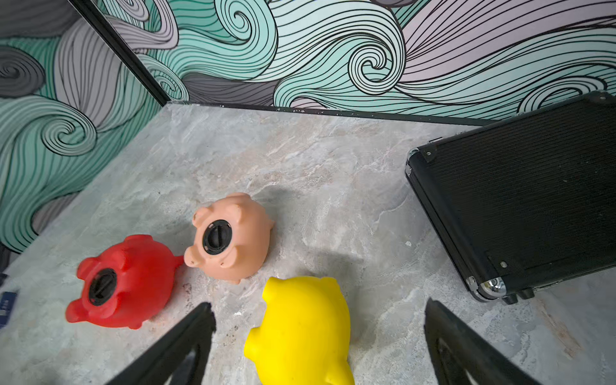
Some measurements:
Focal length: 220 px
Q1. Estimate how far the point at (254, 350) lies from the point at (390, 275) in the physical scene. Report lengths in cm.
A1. ~19.8 cm

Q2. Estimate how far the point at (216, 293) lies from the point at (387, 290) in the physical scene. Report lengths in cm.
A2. ~26.0 cm

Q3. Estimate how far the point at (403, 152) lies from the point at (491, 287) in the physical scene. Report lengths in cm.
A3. ~25.0 cm

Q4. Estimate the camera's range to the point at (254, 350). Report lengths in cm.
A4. ~21.5 cm

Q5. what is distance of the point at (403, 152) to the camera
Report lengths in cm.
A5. ~41.9 cm

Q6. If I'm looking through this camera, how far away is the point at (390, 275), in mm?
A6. ~312 mm

